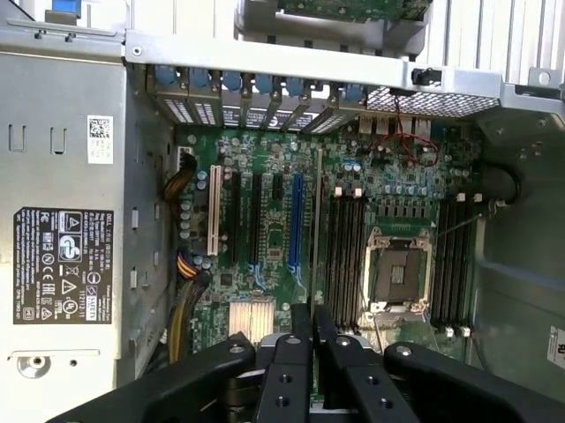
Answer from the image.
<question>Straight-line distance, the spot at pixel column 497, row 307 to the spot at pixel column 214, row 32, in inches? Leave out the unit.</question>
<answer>16.1</answer>
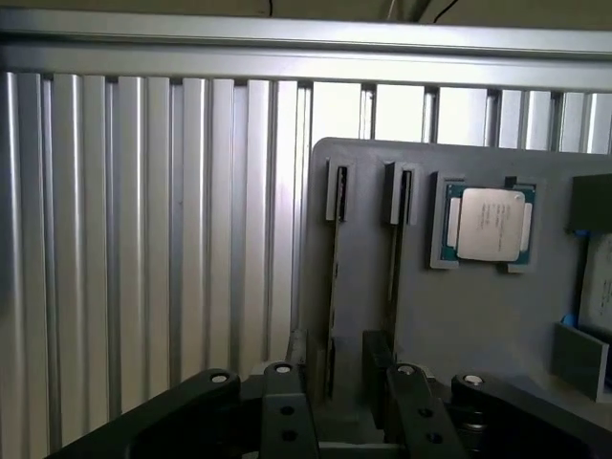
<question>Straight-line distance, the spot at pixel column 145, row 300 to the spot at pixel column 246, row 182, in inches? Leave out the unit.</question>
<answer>4.0</answer>
